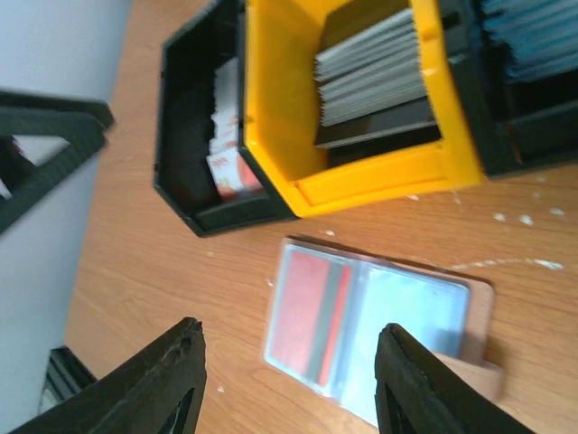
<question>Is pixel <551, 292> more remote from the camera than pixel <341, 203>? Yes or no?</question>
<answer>no</answer>
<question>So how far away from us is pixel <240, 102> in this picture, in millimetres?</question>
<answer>233</answer>
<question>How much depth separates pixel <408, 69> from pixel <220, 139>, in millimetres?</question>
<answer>110</answer>
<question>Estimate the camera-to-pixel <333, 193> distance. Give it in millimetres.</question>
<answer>223</answer>
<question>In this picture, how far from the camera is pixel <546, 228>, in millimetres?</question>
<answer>179</answer>
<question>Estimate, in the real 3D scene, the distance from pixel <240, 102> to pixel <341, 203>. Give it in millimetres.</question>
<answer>94</answer>
